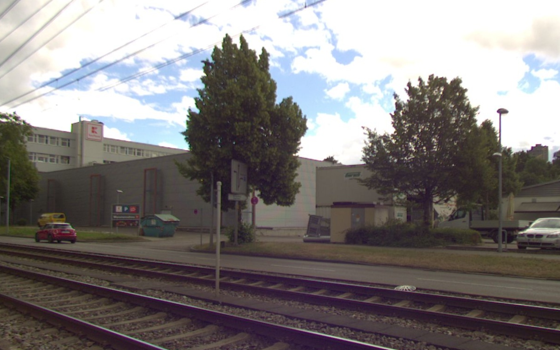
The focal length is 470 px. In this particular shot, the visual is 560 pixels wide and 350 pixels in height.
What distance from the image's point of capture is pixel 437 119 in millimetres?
22240

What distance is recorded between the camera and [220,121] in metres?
26.1

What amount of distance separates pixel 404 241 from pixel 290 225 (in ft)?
113

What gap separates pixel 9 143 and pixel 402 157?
56.9 metres

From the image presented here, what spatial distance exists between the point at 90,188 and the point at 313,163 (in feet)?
114

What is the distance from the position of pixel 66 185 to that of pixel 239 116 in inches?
2495

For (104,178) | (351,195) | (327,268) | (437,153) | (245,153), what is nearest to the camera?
(327,268)

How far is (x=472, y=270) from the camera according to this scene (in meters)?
15.1

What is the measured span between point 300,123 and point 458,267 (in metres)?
13.5

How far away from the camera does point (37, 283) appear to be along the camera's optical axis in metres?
11.2

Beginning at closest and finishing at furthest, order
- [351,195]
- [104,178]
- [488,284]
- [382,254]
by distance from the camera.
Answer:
[488,284] → [382,254] → [351,195] → [104,178]

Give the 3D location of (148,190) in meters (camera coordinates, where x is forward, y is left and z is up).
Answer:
(62.69, 17.09, -2.00)

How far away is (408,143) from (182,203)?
1570 inches

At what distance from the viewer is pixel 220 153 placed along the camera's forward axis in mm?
25018

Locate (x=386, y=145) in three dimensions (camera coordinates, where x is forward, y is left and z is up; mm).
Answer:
(24226, -5612, 1526)

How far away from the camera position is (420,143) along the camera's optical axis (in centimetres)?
2261

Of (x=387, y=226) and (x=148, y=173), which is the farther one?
(x=148, y=173)

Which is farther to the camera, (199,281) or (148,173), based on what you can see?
(148,173)

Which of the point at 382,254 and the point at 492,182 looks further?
the point at 492,182

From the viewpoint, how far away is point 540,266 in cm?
1465

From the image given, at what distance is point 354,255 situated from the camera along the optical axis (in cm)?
2003

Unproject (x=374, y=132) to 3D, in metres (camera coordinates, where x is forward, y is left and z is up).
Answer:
(25.20, -5.22, 2.24)

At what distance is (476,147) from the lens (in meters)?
22.4
